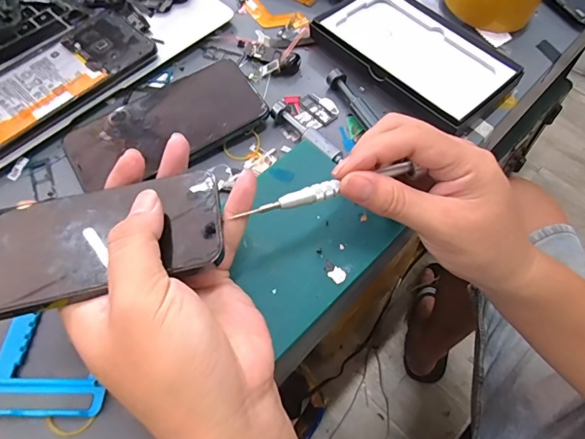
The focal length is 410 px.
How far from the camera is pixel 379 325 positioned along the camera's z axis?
0.97 metres

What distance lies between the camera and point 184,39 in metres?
0.40

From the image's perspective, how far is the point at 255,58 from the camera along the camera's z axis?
0.39 m

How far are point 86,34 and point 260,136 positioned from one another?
193 millimetres

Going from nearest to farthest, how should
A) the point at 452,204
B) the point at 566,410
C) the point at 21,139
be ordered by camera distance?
the point at 452,204 → the point at 21,139 → the point at 566,410

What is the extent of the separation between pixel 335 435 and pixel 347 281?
744 millimetres

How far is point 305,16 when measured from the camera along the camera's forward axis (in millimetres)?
416

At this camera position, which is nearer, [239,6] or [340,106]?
[340,106]

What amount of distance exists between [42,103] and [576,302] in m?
0.45

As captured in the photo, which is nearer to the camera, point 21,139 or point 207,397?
point 207,397

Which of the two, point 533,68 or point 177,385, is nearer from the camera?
point 177,385

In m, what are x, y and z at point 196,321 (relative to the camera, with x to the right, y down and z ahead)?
(-0.043, 0.047, 0.199)

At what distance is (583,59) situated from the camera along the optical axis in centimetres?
132.6

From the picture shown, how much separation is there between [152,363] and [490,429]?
0.45m

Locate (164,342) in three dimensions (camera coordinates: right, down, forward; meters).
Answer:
(-0.055, 0.053, 0.191)

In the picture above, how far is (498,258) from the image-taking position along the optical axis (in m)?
0.25

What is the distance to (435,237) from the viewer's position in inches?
9.59

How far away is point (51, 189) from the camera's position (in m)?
0.34

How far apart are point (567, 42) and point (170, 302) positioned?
1.418ft

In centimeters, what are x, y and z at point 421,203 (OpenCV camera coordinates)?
(7.9, -1.0, 24.2)

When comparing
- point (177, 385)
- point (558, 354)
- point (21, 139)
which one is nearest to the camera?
point (177, 385)

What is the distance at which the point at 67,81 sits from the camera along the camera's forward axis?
1.196 ft

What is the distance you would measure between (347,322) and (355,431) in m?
0.22
